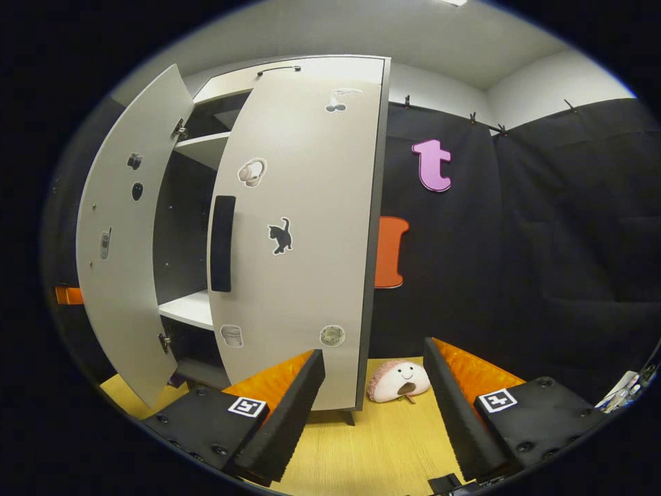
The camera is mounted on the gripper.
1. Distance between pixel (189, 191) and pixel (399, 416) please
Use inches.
about 37.3 in
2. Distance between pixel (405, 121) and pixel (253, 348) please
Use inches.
about 48.2 in
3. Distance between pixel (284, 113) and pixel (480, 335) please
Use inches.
about 47.6 in
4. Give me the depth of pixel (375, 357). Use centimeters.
about 84.2 cm
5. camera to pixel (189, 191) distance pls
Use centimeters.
about 52.1 cm
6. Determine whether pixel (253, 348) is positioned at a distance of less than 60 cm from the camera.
yes
